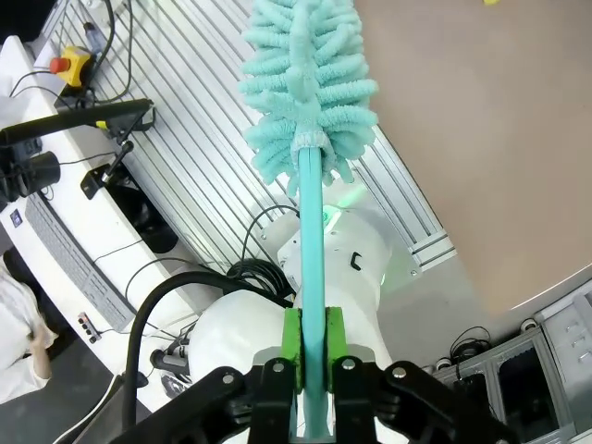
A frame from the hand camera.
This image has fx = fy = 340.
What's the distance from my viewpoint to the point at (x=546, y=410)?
Its depth is about 92.6 cm.
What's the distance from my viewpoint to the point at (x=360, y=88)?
Its depth is about 12.9 cm.
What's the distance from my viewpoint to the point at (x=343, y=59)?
Its depth is about 13.2 cm.
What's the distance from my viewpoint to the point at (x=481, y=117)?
Its depth is about 34.5 cm.
